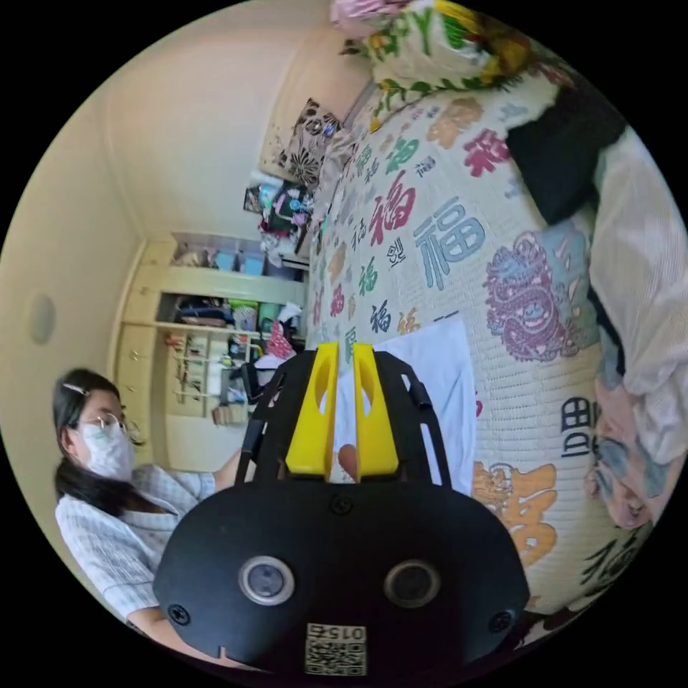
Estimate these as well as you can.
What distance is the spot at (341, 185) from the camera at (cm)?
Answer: around 82.8 cm
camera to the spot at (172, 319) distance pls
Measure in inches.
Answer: around 77.0 in
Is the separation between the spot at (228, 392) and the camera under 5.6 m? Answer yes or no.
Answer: yes
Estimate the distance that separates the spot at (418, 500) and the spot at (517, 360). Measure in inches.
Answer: around 8.6 in
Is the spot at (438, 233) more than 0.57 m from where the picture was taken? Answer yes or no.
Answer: no
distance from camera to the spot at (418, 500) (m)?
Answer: around 0.044 m
